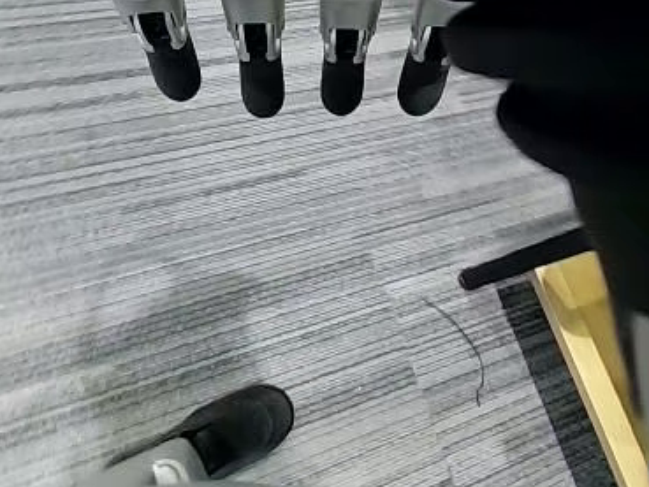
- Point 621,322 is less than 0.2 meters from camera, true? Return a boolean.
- true
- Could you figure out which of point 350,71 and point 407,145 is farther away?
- point 407,145
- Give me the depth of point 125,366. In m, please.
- about 0.54 meters
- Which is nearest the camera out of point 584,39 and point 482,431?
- point 584,39
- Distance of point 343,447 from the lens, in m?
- about 0.58 meters
